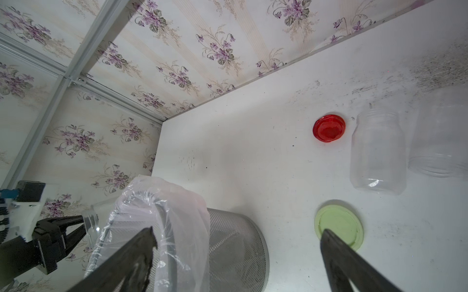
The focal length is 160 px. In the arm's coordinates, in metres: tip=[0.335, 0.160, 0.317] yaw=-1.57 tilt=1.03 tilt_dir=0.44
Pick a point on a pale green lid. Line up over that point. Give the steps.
Pale green lid: pixel (335, 218)
Going straight down, the gripper lands at: (326, 229)
Offset right in the picture ≈ 0.019 m
Offset up in the picture ≈ 0.018 m
Picture right, in the arm's axes = (cos(yaw), sin(yaw)) = (cos(-1.57), sin(-1.57)) = (0.001, -1.000)
Picture up, in the arm's axes = (-sin(yaw), cos(yaw)) = (1.000, 0.001)
Move = offset right * picture right + offset up * picture up = 0.019 * (0.001, -1.000) + 0.018 * (1.000, 0.001) = (0.018, -0.019) m
New position = tip + move = (0.335, 0.160) + (0.018, -0.019) = (0.353, 0.141) m
Distance to move = sqrt(0.018^2 + (-0.019)^2) = 0.026 m
Lined up already (within 0.02 m)? 0.026 >= 0.02, so no
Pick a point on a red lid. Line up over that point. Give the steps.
Red lid: pixel (330, 126)
Going straight down, the gripper lands at: (326, 229)
Offset right in the picture ≈ 0.048 m
Offset up in the picture ≈ 0.201 m
Picture right, in the arm's axes = (cos(yaw), sin(yaw)) = (cos(-1.57), sin(-1.57)) = (0.001, -1.000)
Picture up, in the arm's axes = (-sin(yaw), cos(yaw)) = (1.000, 0.001)
Move = offset right * picture right + offset up * picture up = 0.048 * (0.001, -1.000) + 0.201 * (1.000, 0.001) = (0.201, -0.048) m
New position = tip + move = (0.335, 0.160) + (0.201, -0.048) = (0.536, 0.112) m
Distance to move = sqrt(0.201^2 + (-0.048)^2) = 0.207 m
Lined up already (within 0.02 m)? 0.207 >= 0.02, so no
